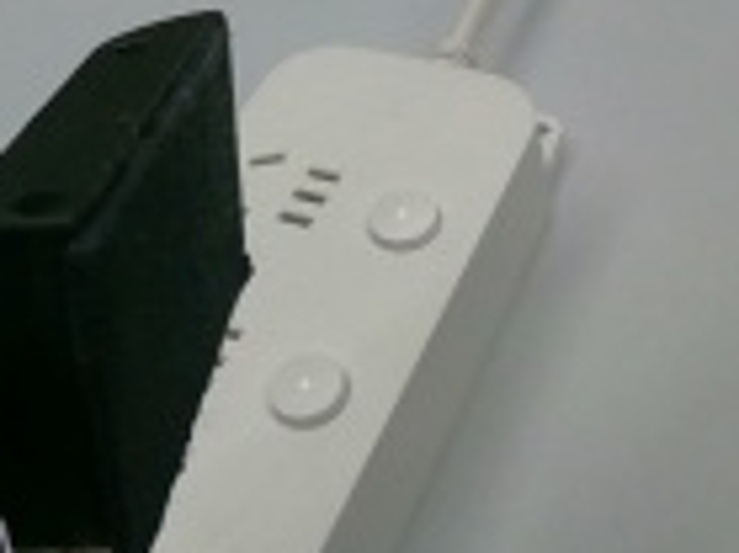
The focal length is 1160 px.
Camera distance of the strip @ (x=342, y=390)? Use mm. 217 mm.
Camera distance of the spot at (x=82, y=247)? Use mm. 78 mm.
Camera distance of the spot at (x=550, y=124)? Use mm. 286 mm.
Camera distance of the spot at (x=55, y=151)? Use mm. 87 mm.
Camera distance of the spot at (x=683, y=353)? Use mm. 243 mm.
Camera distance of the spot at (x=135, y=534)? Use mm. 89 mm.
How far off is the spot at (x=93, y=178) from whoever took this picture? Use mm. 83 mm.
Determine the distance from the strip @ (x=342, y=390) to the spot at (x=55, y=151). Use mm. 135 mm.
